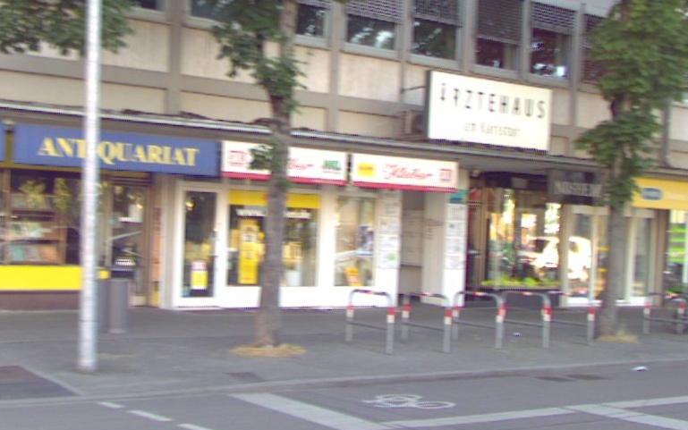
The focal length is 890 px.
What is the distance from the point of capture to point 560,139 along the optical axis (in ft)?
72.9

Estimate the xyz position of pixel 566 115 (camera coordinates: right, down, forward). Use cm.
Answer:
(502, -219, 2226)

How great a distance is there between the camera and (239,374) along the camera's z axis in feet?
31.7

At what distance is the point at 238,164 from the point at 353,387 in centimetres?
576

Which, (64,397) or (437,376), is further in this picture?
(437,376)

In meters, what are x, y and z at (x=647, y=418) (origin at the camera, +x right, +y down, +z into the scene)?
(2.72, 1.82, 8.86)

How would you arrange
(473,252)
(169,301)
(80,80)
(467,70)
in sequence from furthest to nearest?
(473,252) → (467,70) → (169,301) → (80,80)

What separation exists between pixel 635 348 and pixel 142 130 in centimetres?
814

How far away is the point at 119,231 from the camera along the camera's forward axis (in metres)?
16.6

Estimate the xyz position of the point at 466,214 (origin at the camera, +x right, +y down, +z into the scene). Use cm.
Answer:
(253, -1, 2011)

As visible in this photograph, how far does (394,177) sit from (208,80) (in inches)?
149

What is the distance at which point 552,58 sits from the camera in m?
25.4

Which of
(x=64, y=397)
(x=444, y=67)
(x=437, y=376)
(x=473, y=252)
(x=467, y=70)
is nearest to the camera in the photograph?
(x=64, y=397)

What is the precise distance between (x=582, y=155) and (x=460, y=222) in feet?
8.82

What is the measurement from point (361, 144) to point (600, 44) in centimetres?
402

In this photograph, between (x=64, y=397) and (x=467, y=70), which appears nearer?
(x=64, y=397)

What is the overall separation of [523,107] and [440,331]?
18.5ft

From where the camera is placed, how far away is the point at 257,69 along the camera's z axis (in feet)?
38.0

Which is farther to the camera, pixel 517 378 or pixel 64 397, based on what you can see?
pixel 517 378

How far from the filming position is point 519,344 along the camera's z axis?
550 inches

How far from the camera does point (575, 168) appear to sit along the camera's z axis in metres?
20.0

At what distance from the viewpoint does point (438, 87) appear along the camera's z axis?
676 inches

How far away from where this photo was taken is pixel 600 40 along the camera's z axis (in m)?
15.1
